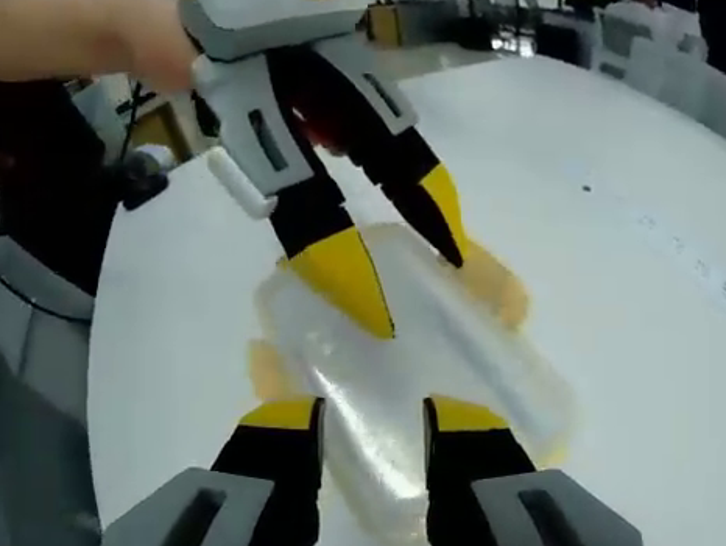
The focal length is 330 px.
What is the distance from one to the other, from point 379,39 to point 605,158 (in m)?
5.095

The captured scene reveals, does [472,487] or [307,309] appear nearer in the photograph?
[472,487]

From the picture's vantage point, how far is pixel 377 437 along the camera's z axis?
0.624 feet

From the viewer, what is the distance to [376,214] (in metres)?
0.332

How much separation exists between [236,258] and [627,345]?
367mm

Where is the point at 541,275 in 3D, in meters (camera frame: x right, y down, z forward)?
(0.148, 0.004, 0.246)

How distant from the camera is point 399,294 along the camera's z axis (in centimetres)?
26.2

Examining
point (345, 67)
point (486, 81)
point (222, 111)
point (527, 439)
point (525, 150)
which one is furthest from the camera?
point (486, 81)

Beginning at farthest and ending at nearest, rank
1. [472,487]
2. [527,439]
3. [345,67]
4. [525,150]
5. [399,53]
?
[399,53] → [525,150] → [527,439] → [345,67] → [472,487]

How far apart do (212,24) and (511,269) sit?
0.862ft

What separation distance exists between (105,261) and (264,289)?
308 millimetres

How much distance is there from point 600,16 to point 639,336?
232.6cm

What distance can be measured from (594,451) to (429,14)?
17.599 feet

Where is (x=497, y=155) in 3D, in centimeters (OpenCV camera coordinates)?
(17.1, -14.8, 37.6)

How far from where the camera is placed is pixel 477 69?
2.144ft

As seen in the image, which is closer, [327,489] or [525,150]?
[327,489]

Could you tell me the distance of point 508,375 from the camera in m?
0.200

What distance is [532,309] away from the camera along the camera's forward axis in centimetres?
22.9

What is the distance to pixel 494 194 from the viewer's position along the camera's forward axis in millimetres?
324

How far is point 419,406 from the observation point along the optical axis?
199mm

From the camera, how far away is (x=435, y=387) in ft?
0.675

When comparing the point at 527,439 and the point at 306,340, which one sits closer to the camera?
the point at 527,439

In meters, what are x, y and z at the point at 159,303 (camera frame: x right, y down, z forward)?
(-0.216, 0.035, 0.303)
